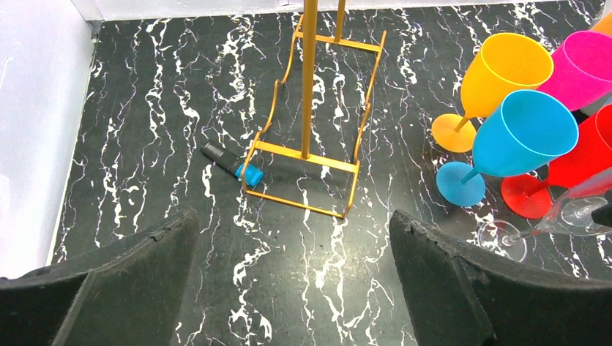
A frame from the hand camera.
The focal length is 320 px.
distance from camera to the blue-capped marker at (232, 164):
46.4cm.
depth order point (203, 243) vs point (246, 86) - farther:
Point (246, 86).
line length point (318, 37) to the blue-capped marker at (232, 164):
29.4cm.
